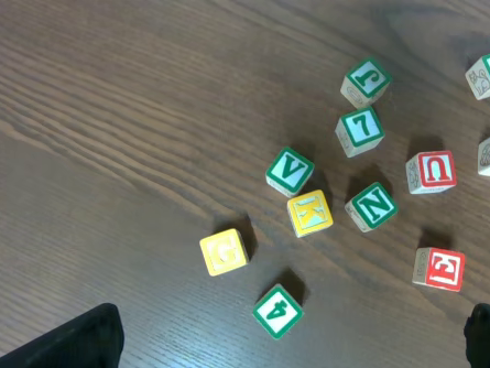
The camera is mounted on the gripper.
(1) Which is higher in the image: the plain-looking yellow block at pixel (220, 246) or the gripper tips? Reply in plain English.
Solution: The plain-looking yellow block at pixel (220, 246) is higher in the image.
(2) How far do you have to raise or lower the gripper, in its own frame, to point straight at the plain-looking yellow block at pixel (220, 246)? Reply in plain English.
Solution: Move 85 millimetres down.
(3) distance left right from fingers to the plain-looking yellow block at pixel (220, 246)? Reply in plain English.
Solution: That's 55 millimetres to the left.
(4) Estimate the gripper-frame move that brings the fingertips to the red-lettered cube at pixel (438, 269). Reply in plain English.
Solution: Go 118 millimetres to the right, 103 millimetres down and 159 millimetres forward.
